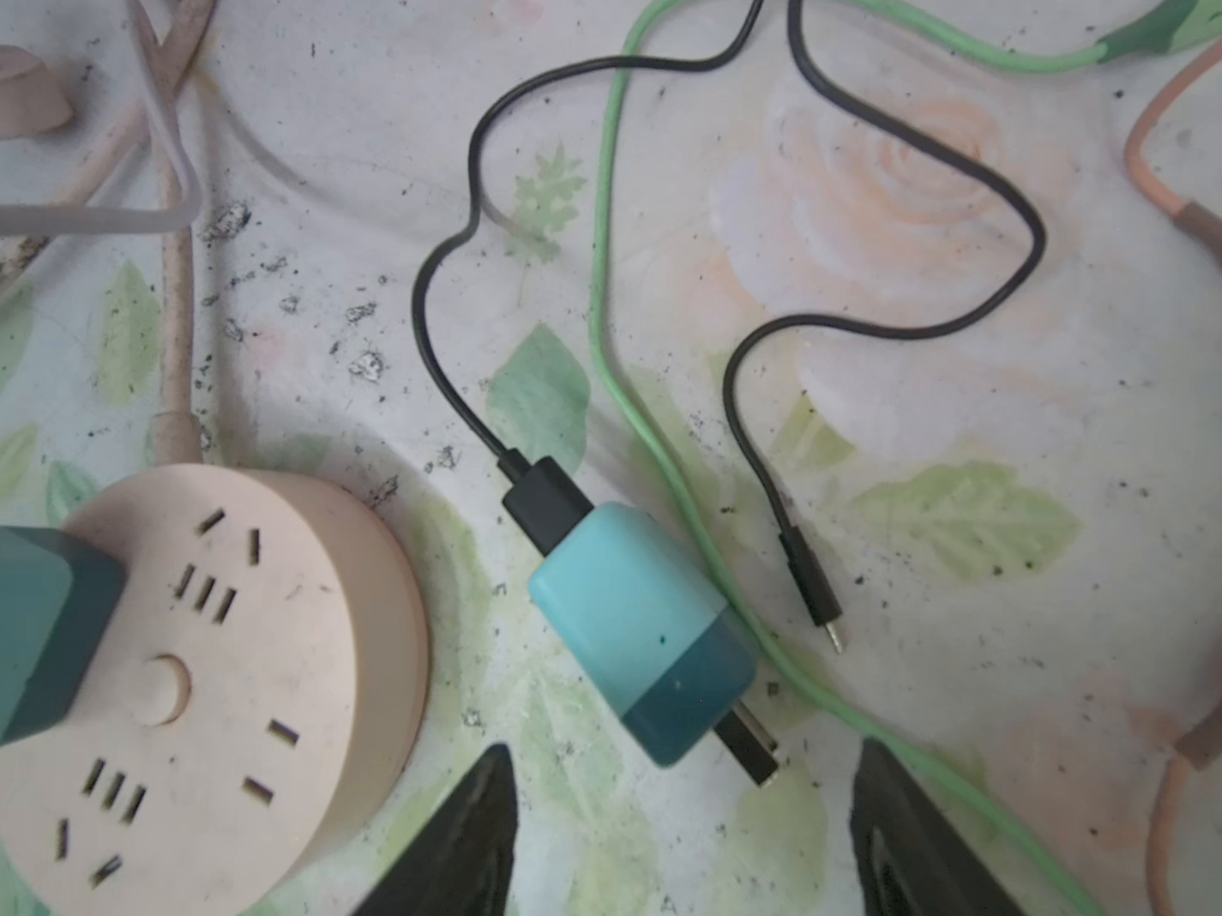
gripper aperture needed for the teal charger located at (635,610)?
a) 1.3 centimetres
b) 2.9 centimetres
b
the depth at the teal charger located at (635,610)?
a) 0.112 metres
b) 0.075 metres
a
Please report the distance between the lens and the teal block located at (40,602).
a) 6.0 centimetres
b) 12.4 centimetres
b
